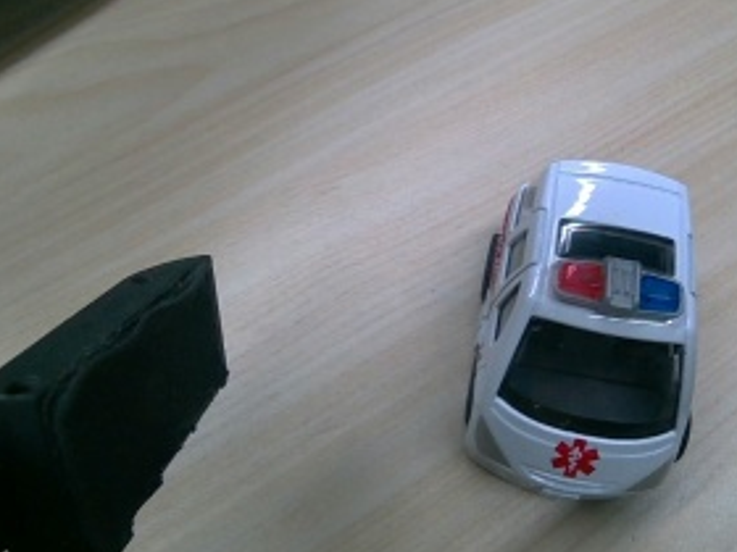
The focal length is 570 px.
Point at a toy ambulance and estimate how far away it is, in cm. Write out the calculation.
Pixel: (585, 348)
Endpoints: (567, 494), (613, 164)
Span in the image = √((613 - 567)² + (494 - 164)²) = 333 px
Real span ≈ 6.6 cm
Depth = focal length · real span / span in the image = 570 · 6.6 / 333 = 11.3 cm
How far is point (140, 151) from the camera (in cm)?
15.6
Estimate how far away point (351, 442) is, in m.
0.122
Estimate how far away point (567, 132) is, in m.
0.165
